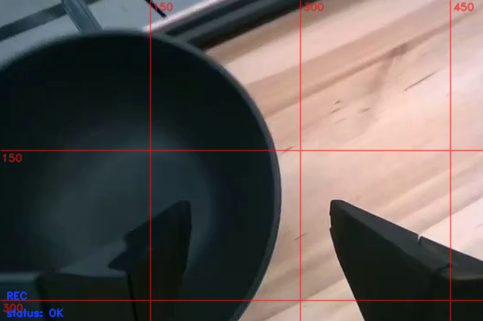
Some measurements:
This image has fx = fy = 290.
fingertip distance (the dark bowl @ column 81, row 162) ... 132 mm
